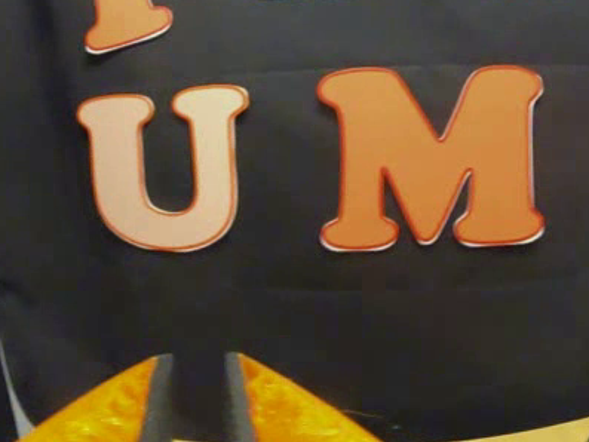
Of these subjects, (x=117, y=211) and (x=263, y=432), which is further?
(x=117, y=211)

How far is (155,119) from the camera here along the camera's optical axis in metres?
0.789

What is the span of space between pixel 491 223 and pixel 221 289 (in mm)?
456

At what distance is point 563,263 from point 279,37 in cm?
61.9

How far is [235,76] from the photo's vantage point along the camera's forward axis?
74.0 cm

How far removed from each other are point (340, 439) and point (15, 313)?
103.7 centimetres

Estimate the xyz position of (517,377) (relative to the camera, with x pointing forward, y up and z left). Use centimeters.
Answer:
(71.4, -30.7, -39.2)

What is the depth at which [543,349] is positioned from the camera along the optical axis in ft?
2.289

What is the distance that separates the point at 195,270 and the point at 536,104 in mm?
646

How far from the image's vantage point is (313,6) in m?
0.695

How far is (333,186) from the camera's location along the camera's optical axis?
0.726m

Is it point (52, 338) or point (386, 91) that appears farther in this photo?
point (52, 338)

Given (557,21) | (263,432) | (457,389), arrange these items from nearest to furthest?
(263,432) < (557,21) < (457,389)

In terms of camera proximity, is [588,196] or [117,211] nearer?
[588,196]

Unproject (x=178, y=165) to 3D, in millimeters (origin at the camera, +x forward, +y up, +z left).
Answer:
(791, 108, 198)

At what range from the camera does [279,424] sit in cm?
11.2

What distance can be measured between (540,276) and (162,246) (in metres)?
0.648

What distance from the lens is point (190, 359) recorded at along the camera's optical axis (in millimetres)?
831

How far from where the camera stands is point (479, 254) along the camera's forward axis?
0.704 metres

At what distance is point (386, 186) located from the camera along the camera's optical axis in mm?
714

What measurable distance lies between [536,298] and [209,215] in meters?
0.569

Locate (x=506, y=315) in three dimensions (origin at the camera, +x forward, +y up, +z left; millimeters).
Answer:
(711, -178, -351)

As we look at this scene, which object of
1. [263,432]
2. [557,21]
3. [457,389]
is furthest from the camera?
[457,389]
